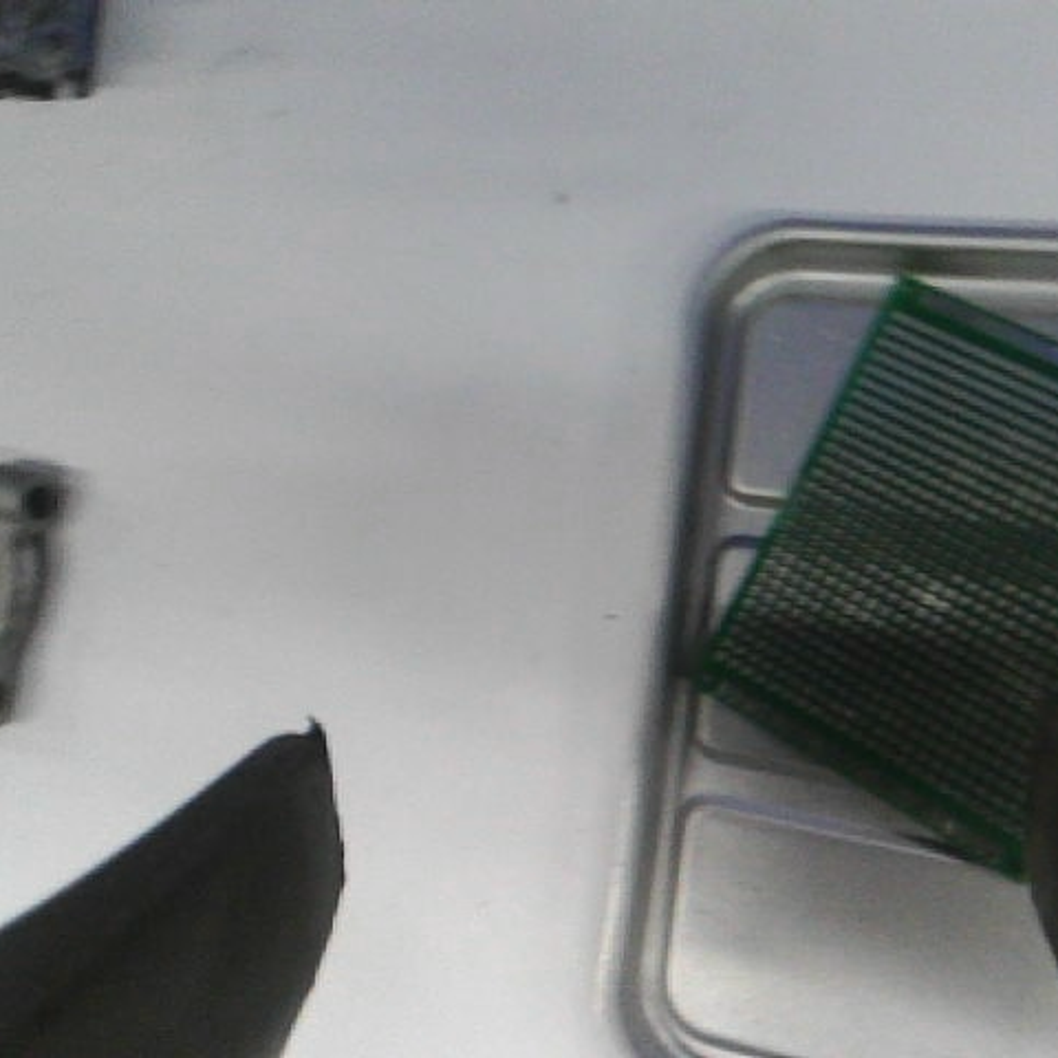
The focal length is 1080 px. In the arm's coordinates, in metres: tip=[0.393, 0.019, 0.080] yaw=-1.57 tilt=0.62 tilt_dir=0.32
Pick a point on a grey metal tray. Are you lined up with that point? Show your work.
Grey metal tray: pixel (803, 926)
Spot straight below the gripper: (777, 784)
Gap right in the picture ≈ 0.003 m
Gap up in the picture ≈ -0.022 m
Picture right, in the arm's axes = (cos(yaw), sin(yaw)) = (cos(-1.57), sin(-1.57)) = (0.001, -1.000)
Picture up, in the arm's axes = (-sin(yaw), cos(yaw)) = (1.000, 0.001)
Move = gap right × picture right + gap up × picture up = 0.003 × (0.001, -1.000) + (-0.022) × (1.000, 0.001) = (-0.022, -0.003) m
Goal = tip + move = (0.393, 0.019) + (-0.022, -0.003) = (0.371, 0.016) m
Length of the move = √((-0.022)² + (-0.003)²) = 0.022 m
Lined up (within 0.02 m)? 0.022 ≥ 0.02, so no
